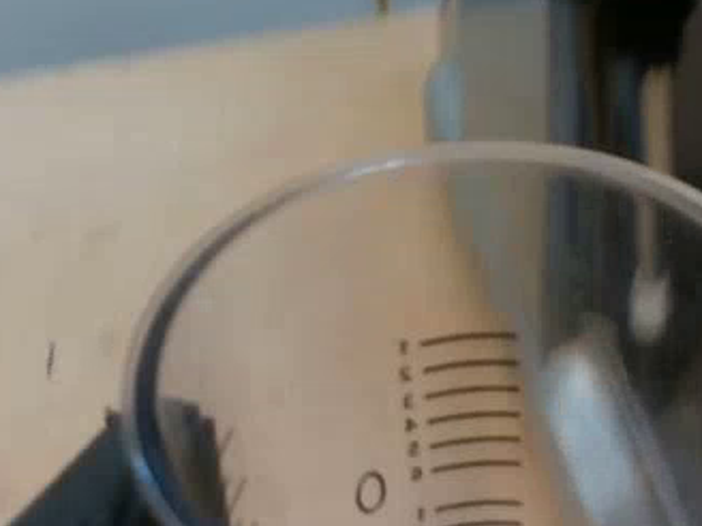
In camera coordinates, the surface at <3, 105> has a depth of 64.1 centimetres.
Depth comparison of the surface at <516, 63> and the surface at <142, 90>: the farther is the surface at <142, 90>.
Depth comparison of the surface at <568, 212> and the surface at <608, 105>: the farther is the surface at <608, 105>.
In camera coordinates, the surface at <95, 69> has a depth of 65.9 centimetres.
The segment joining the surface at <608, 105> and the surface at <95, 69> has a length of 36.7 centimetres.
